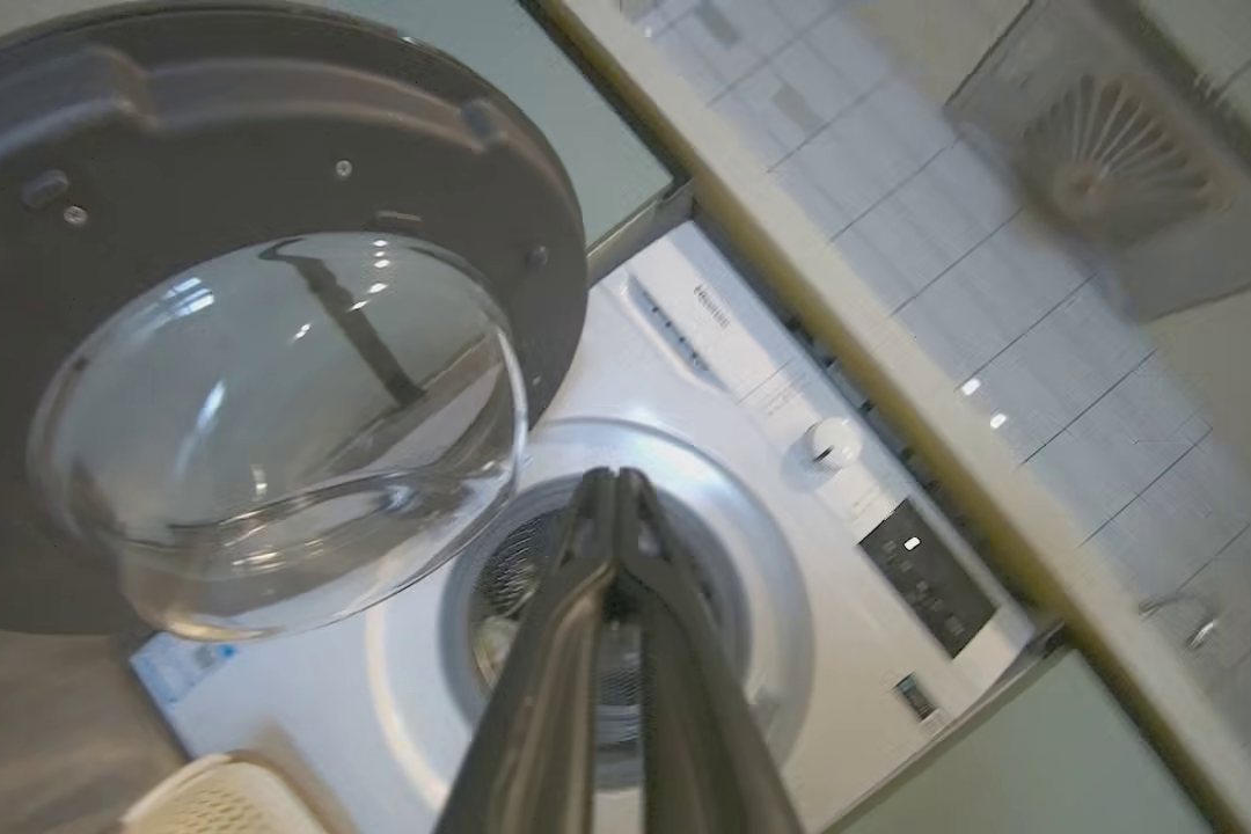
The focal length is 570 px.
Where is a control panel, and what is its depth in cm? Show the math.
Pixel: (926, 573)
Endpoints: (883, 520), (976, 634)
Size in the image = √((976 − 883)² + (634 − 520)²) = 147 px
Actual size ≈ 14.5 cm
Distance from the camera = focal length × actual size ÷ size in the image = 570 × 14.5 ÷ 147 = 56.2 cm
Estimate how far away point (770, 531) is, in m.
0.59
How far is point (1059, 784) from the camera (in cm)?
53.2
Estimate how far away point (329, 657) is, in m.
0.60
